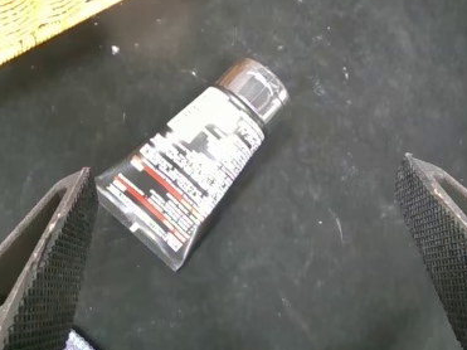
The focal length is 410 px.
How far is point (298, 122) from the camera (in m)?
0.297
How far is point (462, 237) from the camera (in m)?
0.089
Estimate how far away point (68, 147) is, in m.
0.255
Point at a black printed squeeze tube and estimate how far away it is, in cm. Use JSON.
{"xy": [164, 189], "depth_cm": 24.7}
